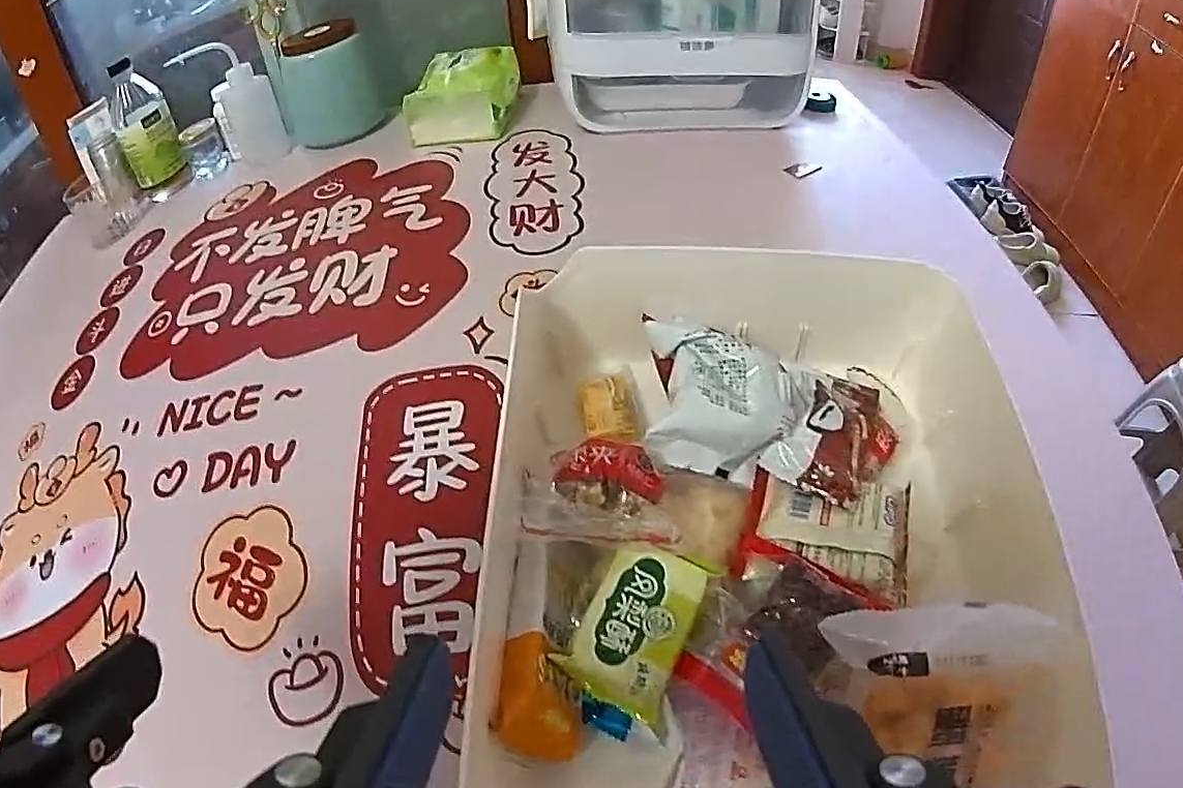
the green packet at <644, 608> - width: 4.0 cm.
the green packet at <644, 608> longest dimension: 6.4 cm.
